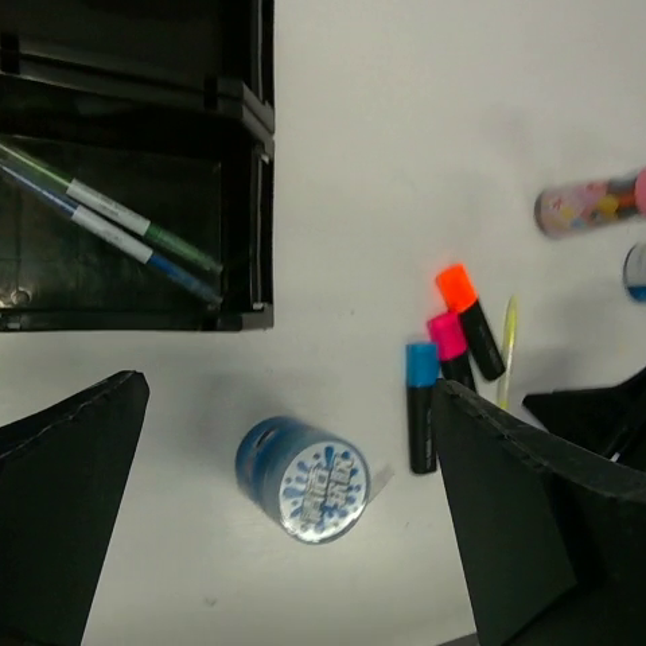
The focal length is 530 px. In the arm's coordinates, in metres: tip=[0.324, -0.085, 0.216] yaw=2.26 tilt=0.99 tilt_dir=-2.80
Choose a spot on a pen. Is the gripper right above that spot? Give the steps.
Pen: at (81, 216)
Where the gripper would land: (148, 360)
Gap right in the image ≈ -0.042 m
Gap up in the image ≈ 0.083 m
Image right, in the arm's axes = (cos(yaw), sin(yaw)) = (cos(2.26), sin(2.26)) = (-0.636, 0.772)
Image up, in the arm's axes = (-sin(yaw), cos(yaw)) = (-0.772, -0.636)
Move = gap right * image right + gap up * image up = -0.042 * (-0.636, 0.772) + 0.083 * (-0.772, -0.636) = (-0.037, -0.085) m
Target = tip + move = (0.324, -0.085) + (-0.037, -0.085) = (0.287, -0.170) m
Length of the move = sqrt((-0.037)^2 + (-0.085)^2) = 0.093 m
Lined up (within 0.02 m)? 0.093 >= 0.02, so no
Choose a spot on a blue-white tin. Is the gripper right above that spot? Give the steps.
Blue-white tin: at (299, 471)
Where the gripper would land: (148, 360)
Gap right in the image ≈ 0.073 m
Gap up in the image ≈ -0.063 m
Image right, in the arm's axes = (cos(yaw), sin(yaw)) = (cos(2.26), sin(2.26)) = (-0.636, 0.772)
Image up, in the arm's axes = (-sin(yaw), cos(yaw)) = (-0.772, -0.636)
Move = gap right * image right + gap up * image up = 0.073 * (-0.636, 0.772) + (-0.063) * (-0.772, -0.636) = (0.002, 0.096) m
Target = tip + move = (0.324, -0.085) + (0.002, 0.096) = (0.326, 0.011) m
Length of the move = sqrt(0.002^2 + 0.096^2) = 0.096 m
Lined up (within 0.02 m)? 0.096 >= 0.02, so no
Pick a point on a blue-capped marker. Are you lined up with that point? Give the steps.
Blue-capped marker: at (421, 355)
Where the gripper would land: (148, 360)
Gap right in the image ≈ 0.203 m
Gap up in the image ≈ 0.003 m
Image right, in the arm's axes = (cos(yaw), sin(yaw)) = (cos(2.26), sin(2.26)) = (-0.636, 0.772)
Image up, in the arm's axes = (-sin(yaw), cos(yaw)) = (-0.772, -0.636)
Move = gap right * image right + gap up * image up = 0.203 * (-0.636, 0.772) + 0.003 * (-0.772, -0.636) = (-0.131, 0.155) m
Target = tip + move = (0.324, -0.085) + (-0.131, 0.155) = (0.193, 0.070) m
Length of the move = sqrt((-0.131)^2 + 0.155^2) = 0.203 m
Lined up (within 0.02 m)? 0.203 >= 0.02, so no
